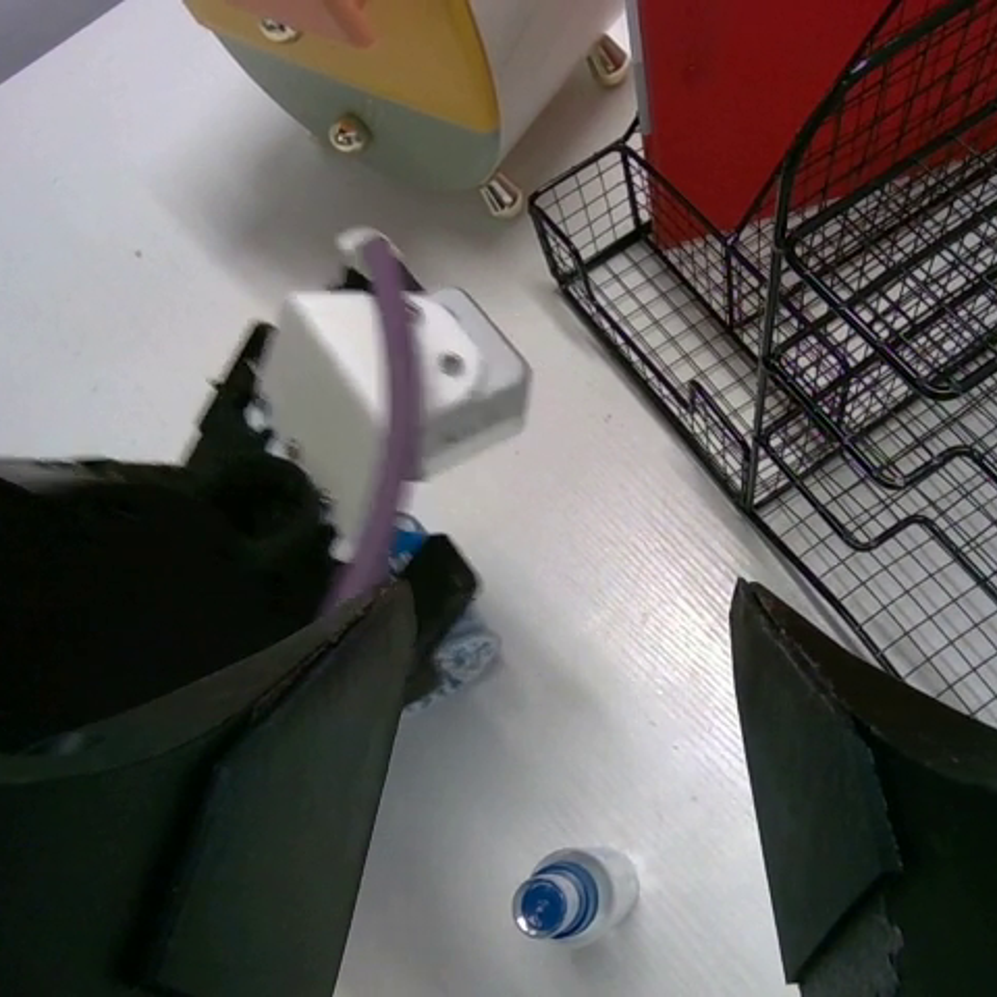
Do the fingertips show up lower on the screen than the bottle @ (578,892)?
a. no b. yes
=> a
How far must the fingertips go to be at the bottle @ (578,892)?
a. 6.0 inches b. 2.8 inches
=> a
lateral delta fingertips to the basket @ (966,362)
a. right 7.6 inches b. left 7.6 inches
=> a
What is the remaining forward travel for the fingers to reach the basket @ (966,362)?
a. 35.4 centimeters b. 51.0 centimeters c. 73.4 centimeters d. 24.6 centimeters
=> d
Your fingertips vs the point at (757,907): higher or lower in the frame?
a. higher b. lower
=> a
